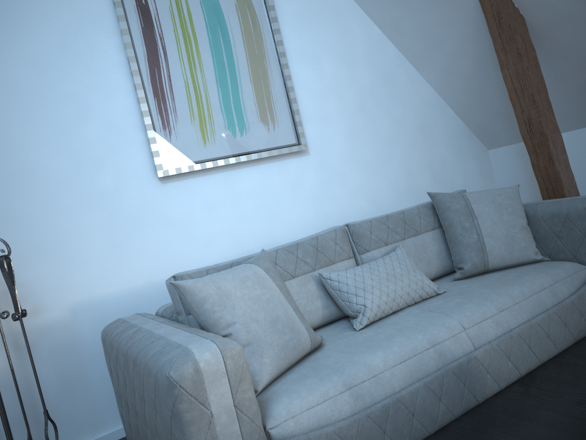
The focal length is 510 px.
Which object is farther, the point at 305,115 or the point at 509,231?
the point at 305,115

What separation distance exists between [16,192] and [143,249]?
65 centimetres

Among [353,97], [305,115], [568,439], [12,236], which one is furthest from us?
[353,97]

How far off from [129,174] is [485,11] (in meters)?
2.25

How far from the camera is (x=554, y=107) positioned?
3408 mm

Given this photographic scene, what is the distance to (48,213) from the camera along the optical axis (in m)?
2.43

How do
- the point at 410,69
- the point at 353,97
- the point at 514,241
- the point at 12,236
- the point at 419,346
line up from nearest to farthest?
the point at 419,346 → the point at 12,236 → the point at 514,241 → the point at 353,97 → the point at 410,69

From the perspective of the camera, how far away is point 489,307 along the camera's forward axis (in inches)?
85.7

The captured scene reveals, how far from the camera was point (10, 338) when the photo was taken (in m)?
2.32

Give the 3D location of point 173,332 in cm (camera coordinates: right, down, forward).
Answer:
(-41, 38, 174)

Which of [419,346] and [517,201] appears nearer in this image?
[419,346]

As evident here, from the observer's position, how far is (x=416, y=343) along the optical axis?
1953 mm

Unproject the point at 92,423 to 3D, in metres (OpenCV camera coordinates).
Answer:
(-0.97, 0.98, 2.46)

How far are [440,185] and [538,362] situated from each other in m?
1.82

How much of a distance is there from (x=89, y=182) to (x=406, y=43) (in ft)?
7.71

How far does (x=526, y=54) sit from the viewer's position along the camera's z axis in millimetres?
2947

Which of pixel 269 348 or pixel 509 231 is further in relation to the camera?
pixel 509 231

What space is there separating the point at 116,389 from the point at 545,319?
1876 millimetres

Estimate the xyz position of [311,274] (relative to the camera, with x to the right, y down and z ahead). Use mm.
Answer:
(84, 252, 2364)

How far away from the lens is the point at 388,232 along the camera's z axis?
8.75ft

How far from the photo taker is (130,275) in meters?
2.60

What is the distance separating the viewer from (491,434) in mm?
1774

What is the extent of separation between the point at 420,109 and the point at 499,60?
30.5 inches
